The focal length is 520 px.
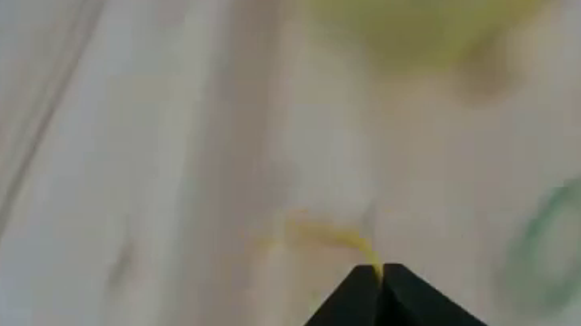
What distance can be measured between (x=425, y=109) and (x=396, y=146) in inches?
1.19

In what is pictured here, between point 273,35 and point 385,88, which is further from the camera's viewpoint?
point 273,35

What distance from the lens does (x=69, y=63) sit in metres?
0.285

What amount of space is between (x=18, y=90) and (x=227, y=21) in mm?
115

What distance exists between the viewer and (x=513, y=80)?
0.883 feet

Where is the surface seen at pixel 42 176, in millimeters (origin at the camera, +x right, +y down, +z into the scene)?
(-108, 6, 236)

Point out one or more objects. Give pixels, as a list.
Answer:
- green band (562, 238)

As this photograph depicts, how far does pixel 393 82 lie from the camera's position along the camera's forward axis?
27.0 cm

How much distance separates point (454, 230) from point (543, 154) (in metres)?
0.066

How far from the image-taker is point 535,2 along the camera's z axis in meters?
0.314

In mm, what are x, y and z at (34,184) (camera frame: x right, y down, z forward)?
(-110, 10, 234)

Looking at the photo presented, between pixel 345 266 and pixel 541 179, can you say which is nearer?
pixel 345 266

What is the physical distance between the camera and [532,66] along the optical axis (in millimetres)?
275

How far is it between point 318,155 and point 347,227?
4.1 cm

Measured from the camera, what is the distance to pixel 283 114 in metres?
0.257

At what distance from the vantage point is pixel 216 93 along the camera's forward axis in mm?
268

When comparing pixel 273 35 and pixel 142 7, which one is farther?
pixel 142 7

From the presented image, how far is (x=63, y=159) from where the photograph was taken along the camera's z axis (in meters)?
0.242
